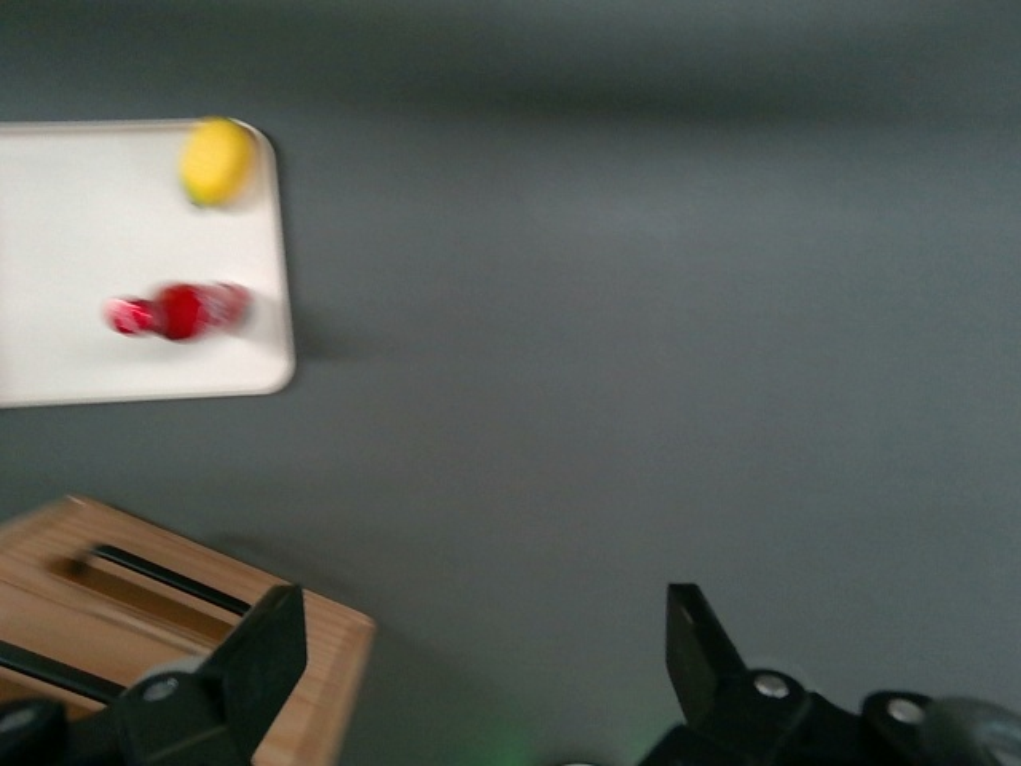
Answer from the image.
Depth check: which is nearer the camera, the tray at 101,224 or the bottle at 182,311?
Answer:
The bottle.
